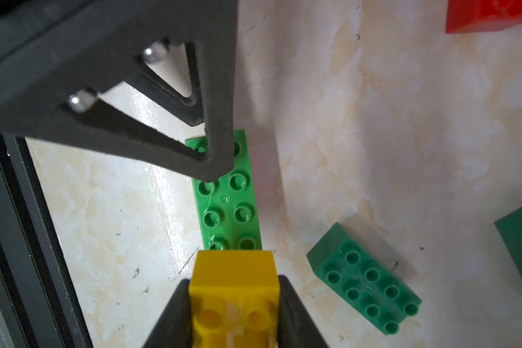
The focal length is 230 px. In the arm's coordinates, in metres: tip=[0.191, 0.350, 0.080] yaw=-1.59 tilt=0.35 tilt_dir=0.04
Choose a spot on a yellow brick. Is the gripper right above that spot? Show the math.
Yellow brick: pixel (235, 288)
Going straight down, the gripper lands at: (238, 294)
Offset right in the picture ~ -0.001 m
Offset up in the picture ~ 0.010 m
Picture right, in the arm's axes = (cos(yaw), sin(yaw)) = (cos(-1.59), sin(-1.59)) = (-0.019, -1.000)
Picture up, in the arm's axes = (-sin(yaw), cos(yaw)) = (1.000, -0.019)
Move = offset right * picture right + offset up * picture up = -0.001 * (-0.019, -1.000) + 0.010 * (1.000, -0.019) = (0.010, 0.001) m
New position = tip + move = (0.191, 0.350) + (0.010, 0.001) = (0.201, 0.351) m
Distance to move = sqrt(0.010**2 + 0.001**2) = 0.010 m
Lined up (within 0.02 m)? 0.010 < 0.02, so yes
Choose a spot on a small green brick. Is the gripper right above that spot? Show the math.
Small green brick: pixel (341, 262)
Going straight down, the gripper lands at: (238, 294)
Offset right in the picture ~ 0.064 m
Offset up in the picture ~ -0.014 m (measured in the arm's xy plane; from this camera angle, the point appears above the landing spot)
Picture right, in the arm's axes = (cos(yaw), sin(yaw)) = (cos(-1.59), sin(-1.59)) = (-0.019, -1.000)
Picture up, in the arm's axes = (-sin(yaw), cos(yaw)) = (1.000, -0.019)
Move = offset right * picture right + offset up * picture up = 0.064 * (-0.019, -1.000) + (-0.014) * (1.000, -0.019) = (-0.015, -0.064) m
New position = tip + move = (0.191, 0.350) + (-0.015, -0.064) = (0.176, 0.286) m
Distance to move = sqrt((-0.015)**2 + (-0.064)**2) = 0.066 m
Lined up (within 0.02 m)? 0.066 >= 0.02, so no
